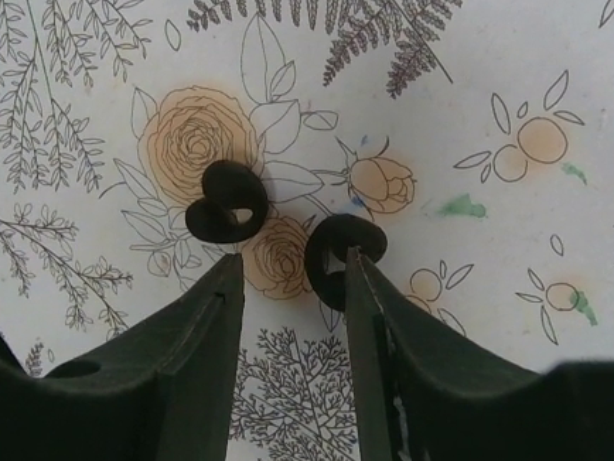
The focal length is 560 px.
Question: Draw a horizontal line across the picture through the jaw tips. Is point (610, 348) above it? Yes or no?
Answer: no

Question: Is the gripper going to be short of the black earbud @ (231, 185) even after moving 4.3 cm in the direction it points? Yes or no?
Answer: no

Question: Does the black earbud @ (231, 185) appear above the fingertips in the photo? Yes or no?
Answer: yes

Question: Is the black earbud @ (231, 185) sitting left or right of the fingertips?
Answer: left

